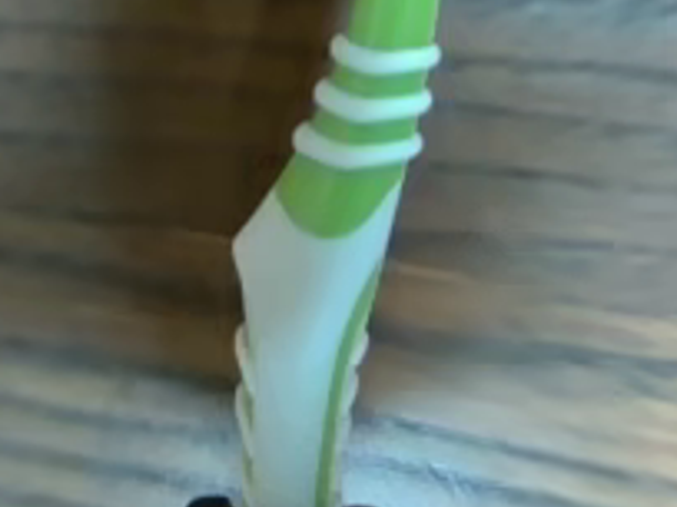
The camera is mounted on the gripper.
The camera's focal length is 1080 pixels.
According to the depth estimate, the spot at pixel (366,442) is 11.2 cm from the camera.
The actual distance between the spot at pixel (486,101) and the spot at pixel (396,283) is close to 2.0 cm.
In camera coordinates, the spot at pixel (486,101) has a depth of 10.0 cm.
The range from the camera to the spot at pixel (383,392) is 11.0 cm.
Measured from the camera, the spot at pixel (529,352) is 10.9 cm away.
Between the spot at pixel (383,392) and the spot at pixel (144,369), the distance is 2.4 cm.
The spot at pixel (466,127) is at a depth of 10.1 cm.
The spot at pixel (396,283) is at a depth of 10.6 cm.
